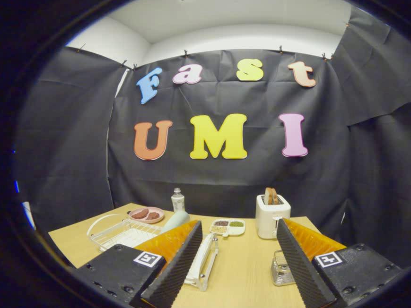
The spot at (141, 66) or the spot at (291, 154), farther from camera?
The spot at (141, 66).
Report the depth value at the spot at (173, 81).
Approximately 1016 mm.
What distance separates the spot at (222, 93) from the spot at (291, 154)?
Approximately 620 mm.
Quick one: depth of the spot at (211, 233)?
Approximately 443 mm.
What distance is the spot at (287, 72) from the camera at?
Approximately 806 mm.
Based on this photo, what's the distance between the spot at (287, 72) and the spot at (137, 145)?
Approximately 1221 mm.
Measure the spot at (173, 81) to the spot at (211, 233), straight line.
Approximately 1119 mm.
